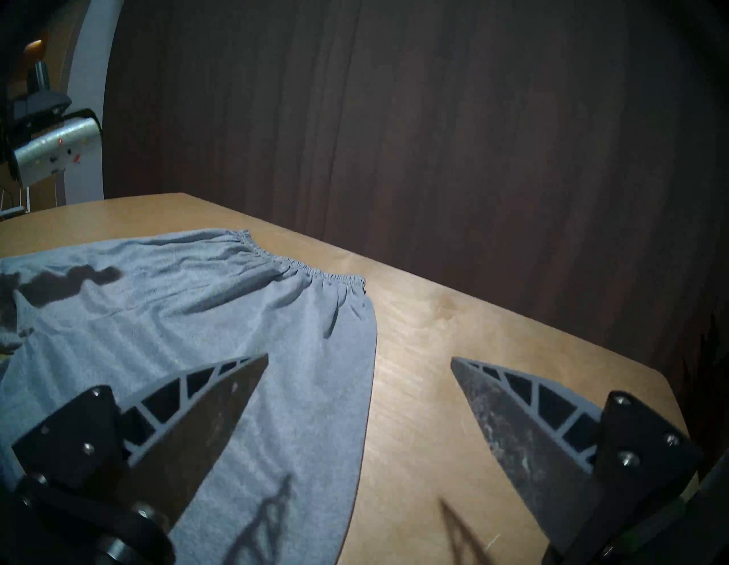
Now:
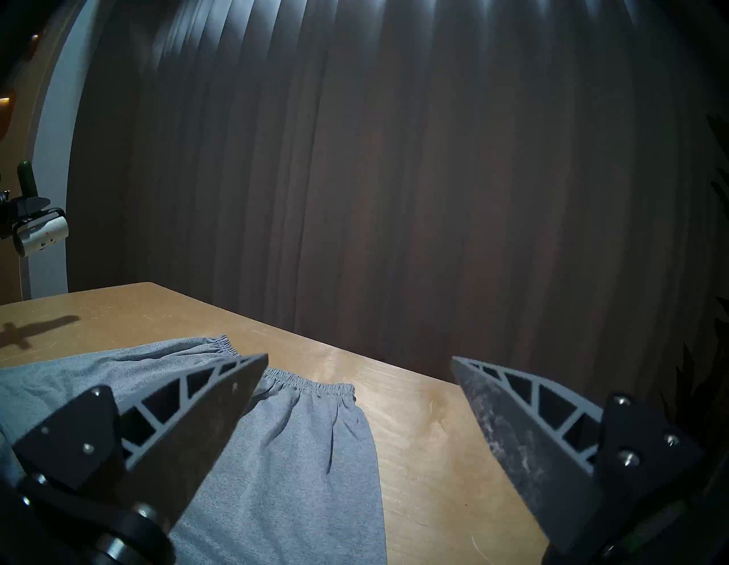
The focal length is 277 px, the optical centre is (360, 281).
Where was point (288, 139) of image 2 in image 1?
[325, 57]
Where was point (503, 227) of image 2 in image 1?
[547, 161]
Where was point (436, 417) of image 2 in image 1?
[443, 316]
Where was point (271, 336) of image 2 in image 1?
[293, 239]
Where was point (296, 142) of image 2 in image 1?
[333, 60]
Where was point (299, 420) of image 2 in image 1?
[307, 297]
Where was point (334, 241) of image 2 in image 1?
[366, 166]
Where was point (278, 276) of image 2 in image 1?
[308, 201]
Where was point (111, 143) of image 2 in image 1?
[148, 70]
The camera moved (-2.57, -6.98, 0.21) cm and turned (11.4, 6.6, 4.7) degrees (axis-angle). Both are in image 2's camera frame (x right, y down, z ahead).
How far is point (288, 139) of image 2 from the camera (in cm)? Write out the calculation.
In image 1: (325, 57)
Lens distortion: too large to triangulate
Depth by eye ≈ 121.9 cm
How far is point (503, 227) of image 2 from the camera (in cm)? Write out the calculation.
In image 1: (547, 161)
Lens distortion: too large to triangulate
Depth by eye ≈ 93.1 cm
